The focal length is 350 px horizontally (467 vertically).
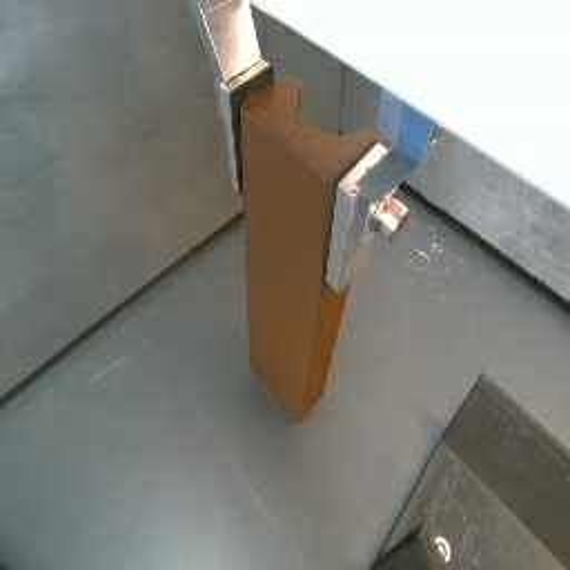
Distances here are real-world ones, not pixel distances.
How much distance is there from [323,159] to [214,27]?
52mm

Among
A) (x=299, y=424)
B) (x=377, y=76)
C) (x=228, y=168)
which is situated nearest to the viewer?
(x=377, y=76)

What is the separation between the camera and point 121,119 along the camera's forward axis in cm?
25.4

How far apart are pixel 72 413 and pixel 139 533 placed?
3.02 inches

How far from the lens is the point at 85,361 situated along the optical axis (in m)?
0.243

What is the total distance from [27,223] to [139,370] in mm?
102

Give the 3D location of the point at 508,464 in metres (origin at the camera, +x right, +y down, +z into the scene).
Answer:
(0.135, 0.079, 0.201)

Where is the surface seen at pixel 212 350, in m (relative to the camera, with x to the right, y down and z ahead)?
(-0.048, 0.036, 0.251)

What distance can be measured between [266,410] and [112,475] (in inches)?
3.85

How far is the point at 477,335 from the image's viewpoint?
267 millimetres

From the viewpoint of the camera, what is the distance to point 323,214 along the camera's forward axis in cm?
12.1

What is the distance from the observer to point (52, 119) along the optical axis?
0.758 feet

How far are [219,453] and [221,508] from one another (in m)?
0.025

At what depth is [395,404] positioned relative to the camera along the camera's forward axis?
0.780 ft

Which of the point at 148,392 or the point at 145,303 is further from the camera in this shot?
the point at 145,303

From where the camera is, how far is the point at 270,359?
0.211 meters

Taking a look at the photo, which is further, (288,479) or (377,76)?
(288,479)

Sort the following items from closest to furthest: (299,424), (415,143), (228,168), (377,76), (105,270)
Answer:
(377,76) < (415,143) < (299,424) < (105,270) < (228,168)

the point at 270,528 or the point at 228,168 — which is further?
the point at 228,168

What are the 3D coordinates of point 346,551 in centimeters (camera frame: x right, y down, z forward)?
(3.8, 11.3, 19.4)

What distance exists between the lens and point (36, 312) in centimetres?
22.9

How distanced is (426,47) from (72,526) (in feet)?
0.776

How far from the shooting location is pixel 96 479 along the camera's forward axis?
0.676 ft
